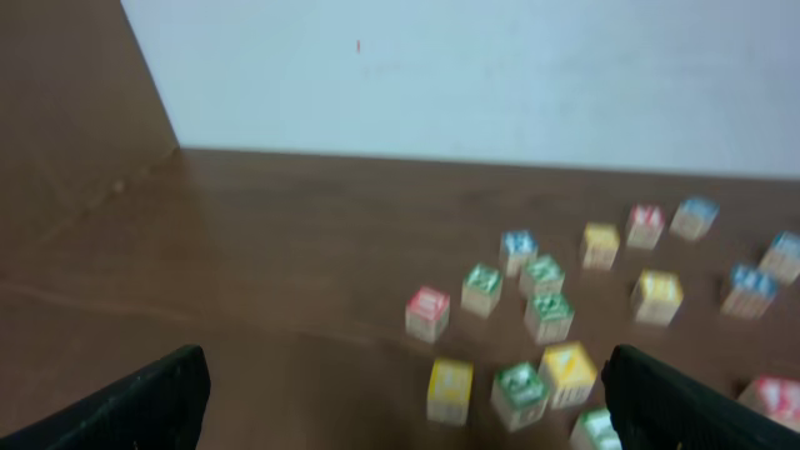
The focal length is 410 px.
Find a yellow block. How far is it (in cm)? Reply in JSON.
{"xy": [448, 388], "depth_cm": 29.8}
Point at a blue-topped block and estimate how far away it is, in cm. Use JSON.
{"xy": [751, 280], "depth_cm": 36.6}
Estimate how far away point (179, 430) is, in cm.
8.8
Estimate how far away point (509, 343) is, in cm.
36.1
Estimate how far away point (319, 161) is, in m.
0.64
